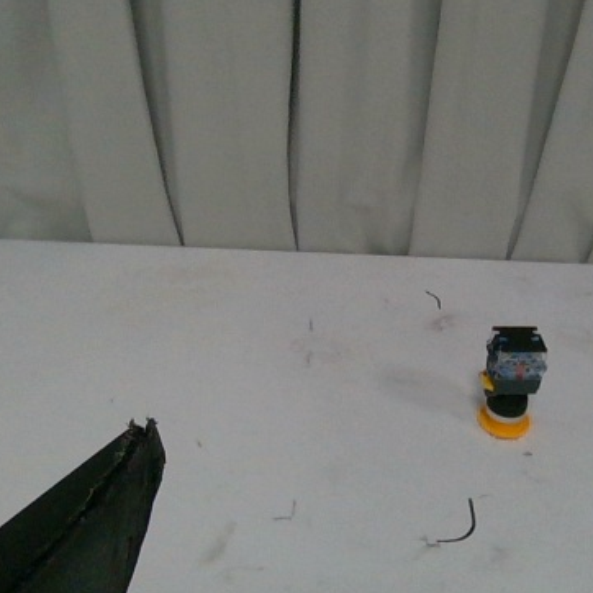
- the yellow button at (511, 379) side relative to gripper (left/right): Right.
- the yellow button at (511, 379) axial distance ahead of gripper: 11 inches.
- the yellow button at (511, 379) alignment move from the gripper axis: Right by 4 inches and down by 8 inches.
